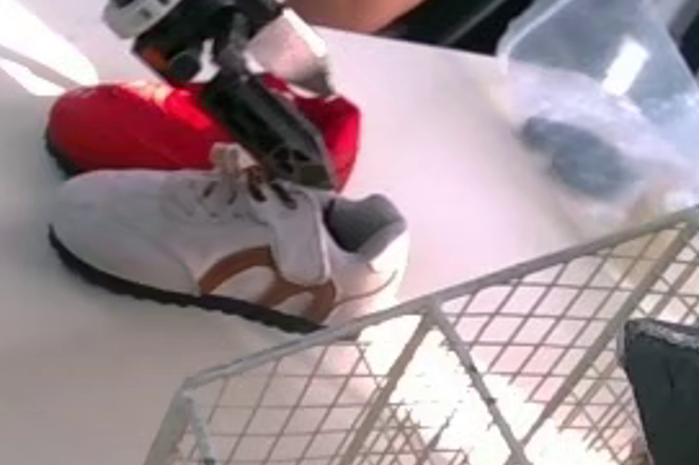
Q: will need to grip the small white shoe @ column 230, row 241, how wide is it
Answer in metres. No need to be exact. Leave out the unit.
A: 0.06
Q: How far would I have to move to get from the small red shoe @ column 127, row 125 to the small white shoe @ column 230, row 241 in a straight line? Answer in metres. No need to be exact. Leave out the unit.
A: 0.09
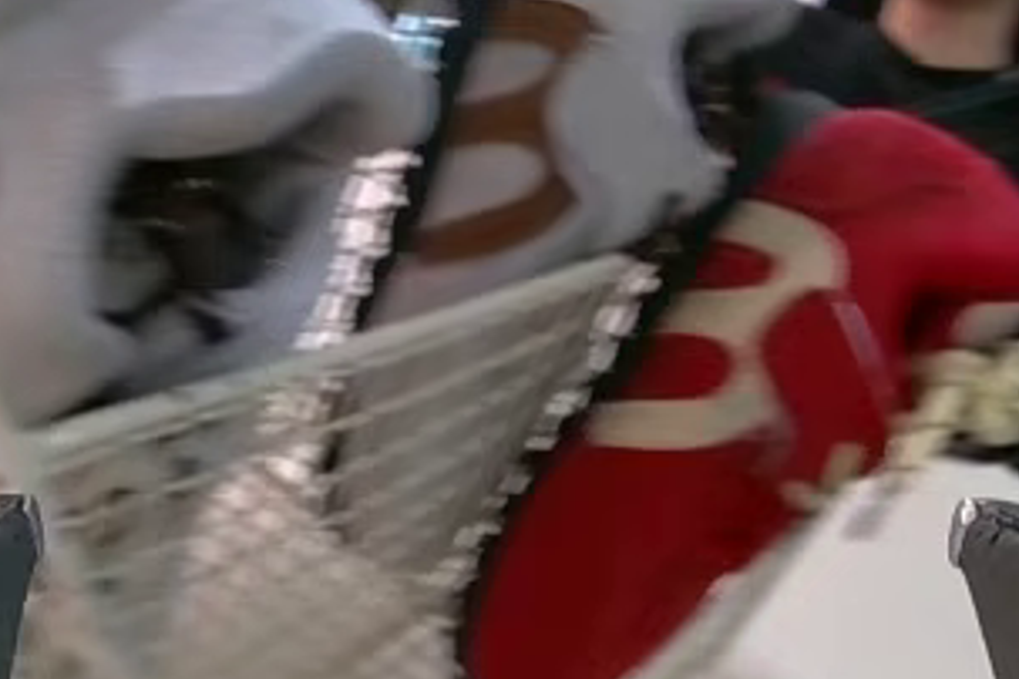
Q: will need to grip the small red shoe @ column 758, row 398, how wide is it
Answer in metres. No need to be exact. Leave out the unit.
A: 0.05
